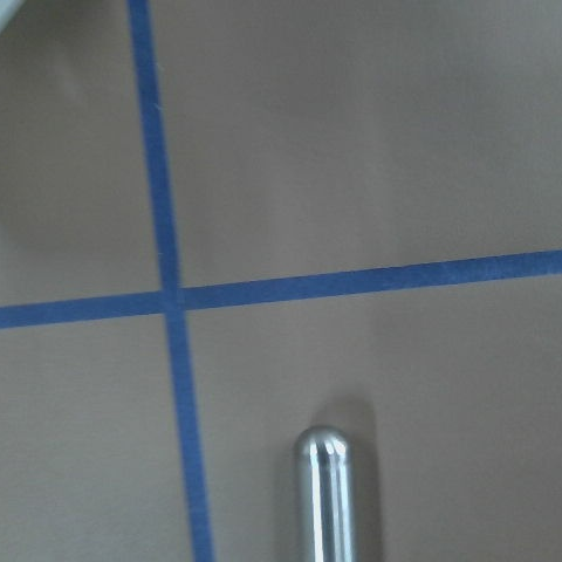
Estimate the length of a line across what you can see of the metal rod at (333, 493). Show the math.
Real span ≈ 2.4 cm
Edges: (299, 495), (352, 493)
Span in pixels = √((352 − 299)² + (495 − 493)²) = 53 px
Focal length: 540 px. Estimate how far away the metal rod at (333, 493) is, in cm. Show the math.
Distance from the camera = focal length × real span ÷ span in pixels = 540 × 2.4 ÷ 53 = 24.5 cm
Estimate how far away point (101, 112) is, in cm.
24.1
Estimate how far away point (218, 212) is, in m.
0.24
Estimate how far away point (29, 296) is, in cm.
24.6
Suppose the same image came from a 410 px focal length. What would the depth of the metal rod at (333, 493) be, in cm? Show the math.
Distance from the camera = focal length × real span ÷ span in pixels = 410 × 2.4 ÷ 53 = 18.6 cm
